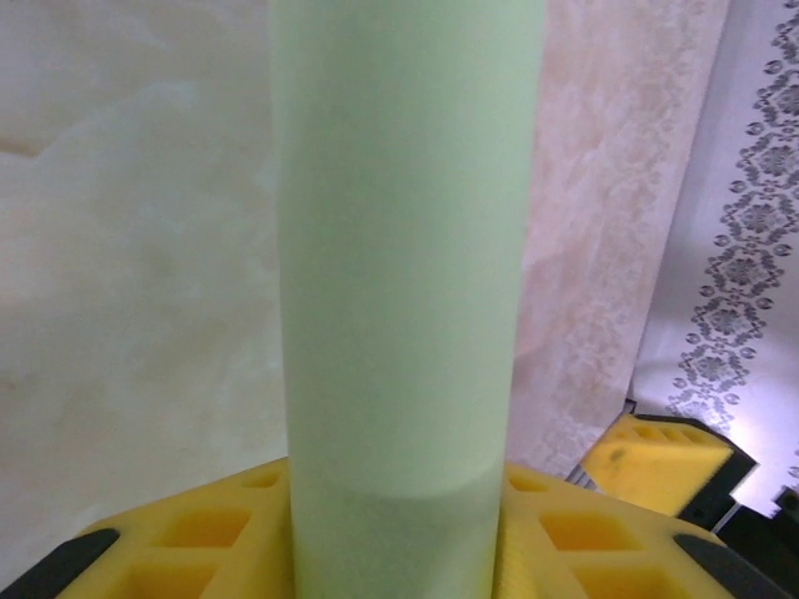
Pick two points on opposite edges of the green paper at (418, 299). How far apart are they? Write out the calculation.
True size ≈ 3.0 cm
Edge pixels: (281, 299), (517, 299)
Apparent size = 517 - 281 = 236 px
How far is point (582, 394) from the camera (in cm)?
41.5
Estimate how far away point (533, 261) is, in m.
0.256
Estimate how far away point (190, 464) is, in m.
0.122
